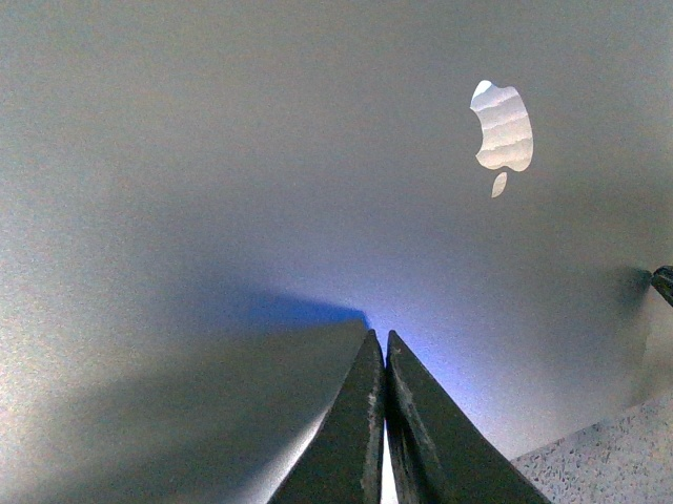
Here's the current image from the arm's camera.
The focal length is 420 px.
Q: Please tell me the depth of pixel (551, 382) as seen from the camera.
A: 6.0 inches
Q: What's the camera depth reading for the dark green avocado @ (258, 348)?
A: I can't spot any dark green avocado.
Q: What depth does the camera see pixel (568, 224) at?
A: 6.0 inches
Q: Can you tell how far the lid @ (264, 158) is from the camera?
A: 3.6 inches
Q: What's the range from the camera to the logo?
A: 5.2 inches
